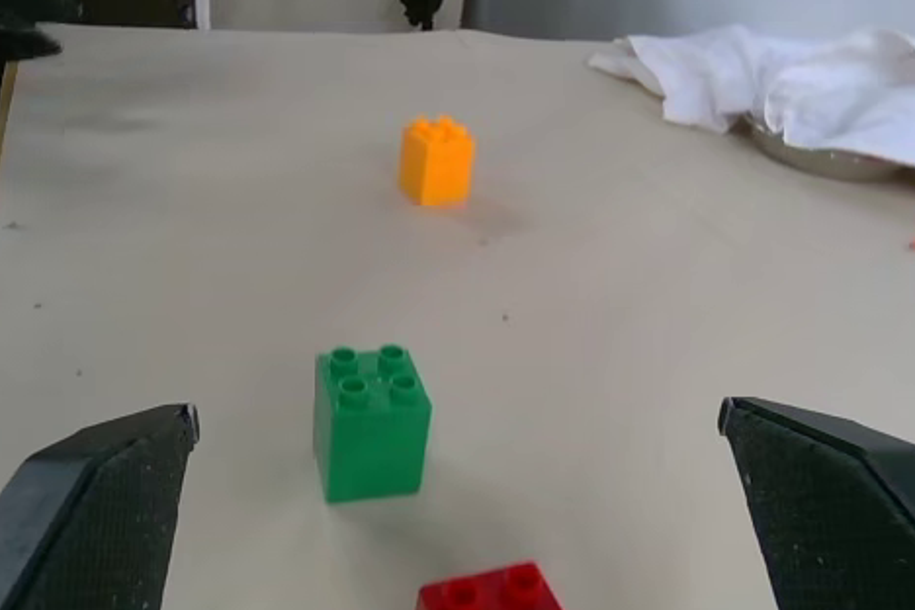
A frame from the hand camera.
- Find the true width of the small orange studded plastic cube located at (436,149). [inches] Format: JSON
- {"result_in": 1.7}
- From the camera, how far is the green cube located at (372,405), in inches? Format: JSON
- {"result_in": 9.1}
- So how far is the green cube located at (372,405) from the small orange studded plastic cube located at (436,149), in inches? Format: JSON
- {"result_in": 9.3}
